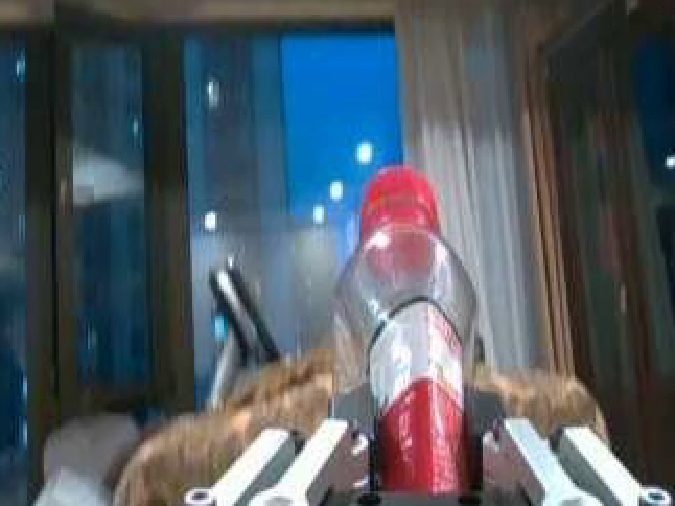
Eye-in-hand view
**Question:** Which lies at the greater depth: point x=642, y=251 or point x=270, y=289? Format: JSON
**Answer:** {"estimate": "point x=270, y=289"}

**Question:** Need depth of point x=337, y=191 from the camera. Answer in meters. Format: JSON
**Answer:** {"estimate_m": 3.24}

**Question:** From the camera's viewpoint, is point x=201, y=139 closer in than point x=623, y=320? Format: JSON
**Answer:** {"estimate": false}

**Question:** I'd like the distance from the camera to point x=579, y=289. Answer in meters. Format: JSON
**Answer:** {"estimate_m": 2.92}

